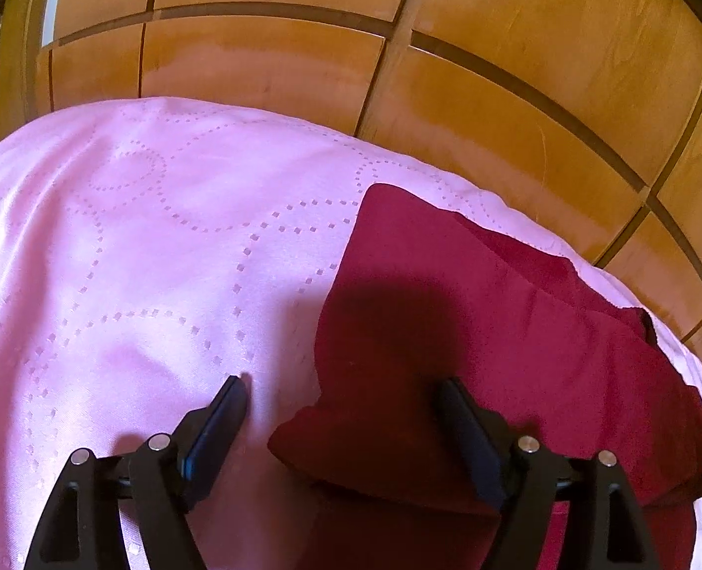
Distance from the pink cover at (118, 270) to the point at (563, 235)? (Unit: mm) About 479 mm.
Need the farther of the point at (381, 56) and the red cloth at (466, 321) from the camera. The point at (381, 56).
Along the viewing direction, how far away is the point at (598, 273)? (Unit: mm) About 271 mm.
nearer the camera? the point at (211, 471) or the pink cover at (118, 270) The point at (211, 471).
